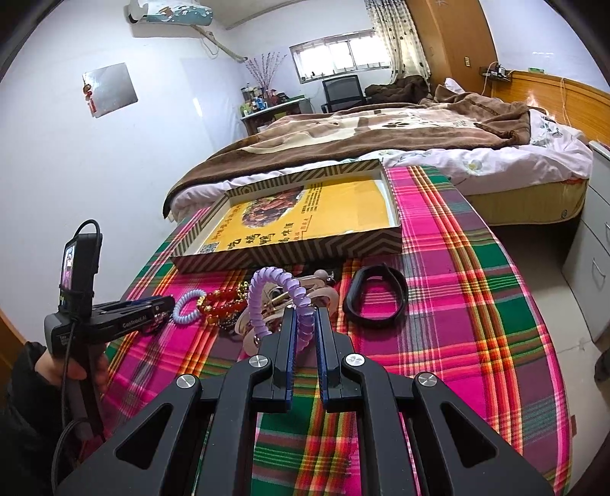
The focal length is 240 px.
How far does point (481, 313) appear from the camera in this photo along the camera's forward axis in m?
0.15

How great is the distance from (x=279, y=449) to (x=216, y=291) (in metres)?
0.19

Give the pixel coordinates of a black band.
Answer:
(375, 299)

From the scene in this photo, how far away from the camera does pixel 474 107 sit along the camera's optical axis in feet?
3.15

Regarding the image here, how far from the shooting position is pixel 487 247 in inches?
7.95

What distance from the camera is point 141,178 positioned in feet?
4.11

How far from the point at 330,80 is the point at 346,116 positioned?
127.0 centimetres

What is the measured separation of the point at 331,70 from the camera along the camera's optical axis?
2.15m

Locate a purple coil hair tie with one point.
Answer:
(280, 300)

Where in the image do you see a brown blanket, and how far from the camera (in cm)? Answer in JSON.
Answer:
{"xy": [381, 129], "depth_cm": 88.0}

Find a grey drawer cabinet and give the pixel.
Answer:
(588, 244)

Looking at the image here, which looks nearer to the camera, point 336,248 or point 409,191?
point 336,248

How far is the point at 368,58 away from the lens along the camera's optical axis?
6.411 feet

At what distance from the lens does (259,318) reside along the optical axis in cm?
14.9

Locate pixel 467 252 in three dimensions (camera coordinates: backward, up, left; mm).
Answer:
(-207, 4, -176)

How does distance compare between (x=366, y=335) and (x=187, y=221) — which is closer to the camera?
(x=366, y=335)

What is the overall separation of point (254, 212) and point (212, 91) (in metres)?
2.31

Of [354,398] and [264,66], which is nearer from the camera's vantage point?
[354,398]

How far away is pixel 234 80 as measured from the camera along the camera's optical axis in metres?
2.17

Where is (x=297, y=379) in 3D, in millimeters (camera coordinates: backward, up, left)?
(-166, -95, 4)

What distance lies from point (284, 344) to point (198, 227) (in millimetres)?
363
